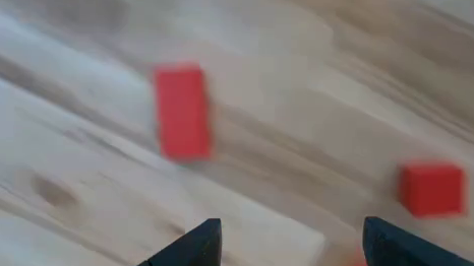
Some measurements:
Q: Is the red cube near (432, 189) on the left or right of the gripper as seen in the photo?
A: Right
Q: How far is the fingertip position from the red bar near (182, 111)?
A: Around 14.2 centimeters
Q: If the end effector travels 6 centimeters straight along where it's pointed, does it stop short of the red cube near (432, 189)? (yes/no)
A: Yes
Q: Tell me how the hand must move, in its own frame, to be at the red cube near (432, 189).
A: Right by 8.8 centimeters; down by 2.1 centimeters; forward by 8.3 centimeters
